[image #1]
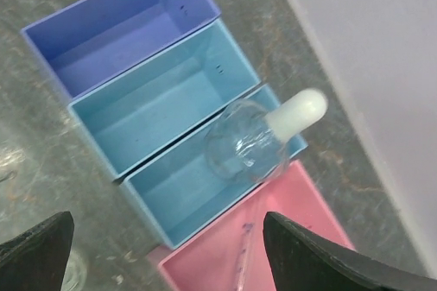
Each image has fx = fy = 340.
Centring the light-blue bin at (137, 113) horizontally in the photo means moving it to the right.
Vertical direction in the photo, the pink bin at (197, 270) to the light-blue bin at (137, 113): up.
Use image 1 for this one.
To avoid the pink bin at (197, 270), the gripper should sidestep left.
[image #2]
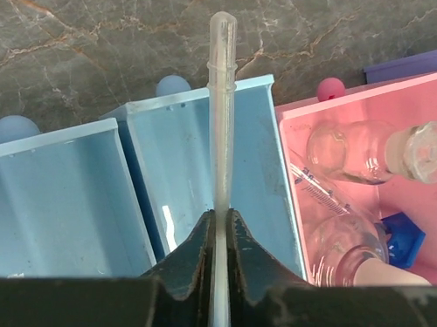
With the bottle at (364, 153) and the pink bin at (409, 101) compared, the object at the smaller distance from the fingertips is the bottle.
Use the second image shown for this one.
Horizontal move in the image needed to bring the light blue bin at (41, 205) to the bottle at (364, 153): right.
